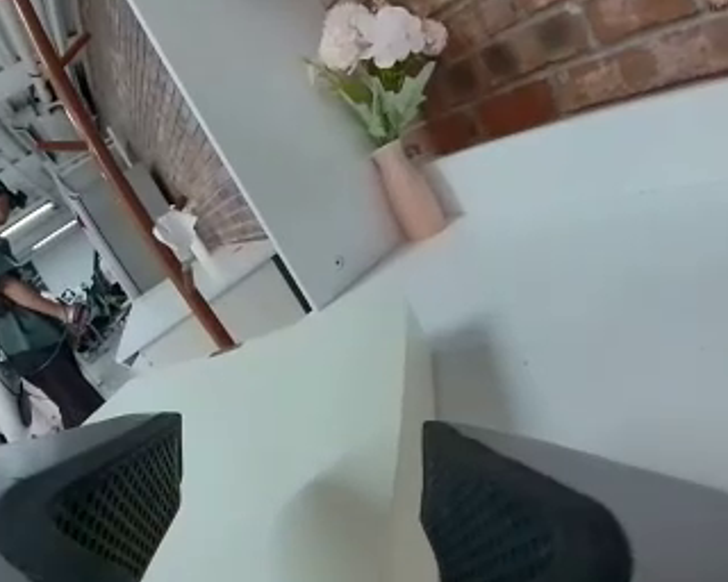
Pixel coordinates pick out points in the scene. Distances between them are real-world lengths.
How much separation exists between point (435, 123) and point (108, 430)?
543 mm

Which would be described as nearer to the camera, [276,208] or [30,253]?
[276,208]

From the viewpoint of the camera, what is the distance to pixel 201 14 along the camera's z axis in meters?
0.29

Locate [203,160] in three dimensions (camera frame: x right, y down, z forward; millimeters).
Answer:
(-664, -549, 1277)

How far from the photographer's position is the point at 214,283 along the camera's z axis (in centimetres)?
102.2

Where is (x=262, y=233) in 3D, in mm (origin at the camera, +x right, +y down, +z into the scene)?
(-387, -223, 1274)

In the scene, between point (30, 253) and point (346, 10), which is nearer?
point (346, 10)

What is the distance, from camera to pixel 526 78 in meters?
0.36

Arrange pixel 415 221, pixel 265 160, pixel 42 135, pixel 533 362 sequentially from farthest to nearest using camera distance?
pixel 42 135, pixel 415 221, pixel 265 160, pixel 533 362

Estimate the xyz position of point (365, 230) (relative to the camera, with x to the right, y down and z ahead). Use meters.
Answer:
(0.003, -0.078, 0.444)

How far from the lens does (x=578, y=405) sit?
172 millimetres

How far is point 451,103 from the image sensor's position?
453mm

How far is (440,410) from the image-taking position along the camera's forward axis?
219 mm

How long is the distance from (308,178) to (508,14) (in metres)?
0.31

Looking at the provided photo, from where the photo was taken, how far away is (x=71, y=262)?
3185 millimetres

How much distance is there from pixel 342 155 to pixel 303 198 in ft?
0.26

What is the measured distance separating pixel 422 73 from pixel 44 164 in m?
4.48

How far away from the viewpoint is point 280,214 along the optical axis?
1.238ft

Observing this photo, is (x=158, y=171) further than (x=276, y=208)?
Yes

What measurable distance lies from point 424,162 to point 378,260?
0.479ft

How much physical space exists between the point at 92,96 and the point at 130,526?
12.921 ft

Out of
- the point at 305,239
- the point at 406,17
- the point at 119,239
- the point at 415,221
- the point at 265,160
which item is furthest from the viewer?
the point at 119,239

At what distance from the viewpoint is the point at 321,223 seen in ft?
1.34
